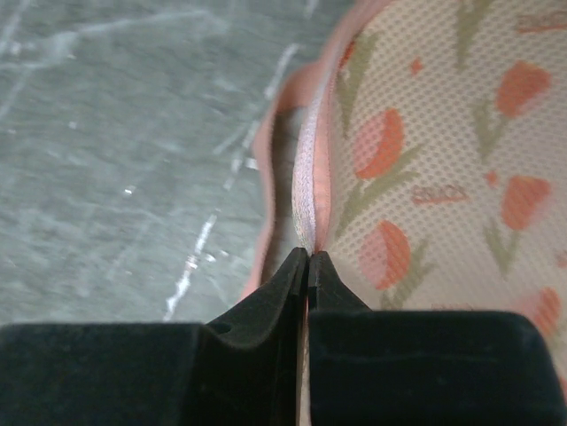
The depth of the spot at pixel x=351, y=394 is 2.9 cm.
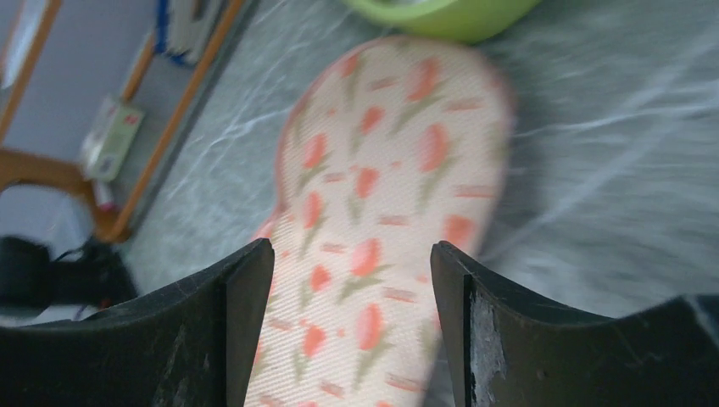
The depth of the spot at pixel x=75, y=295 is 46.0 cm.
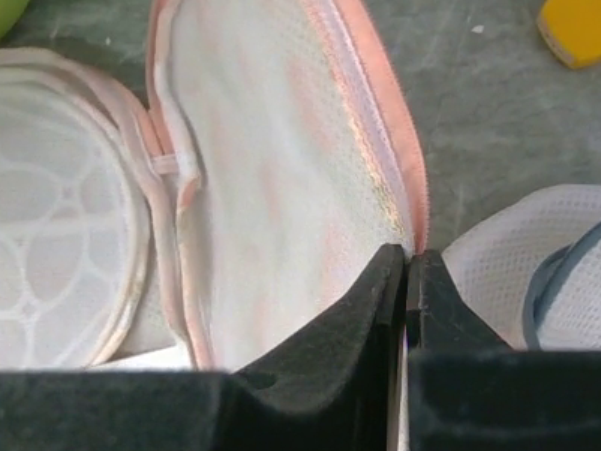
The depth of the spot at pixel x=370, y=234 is 16.1 cm.
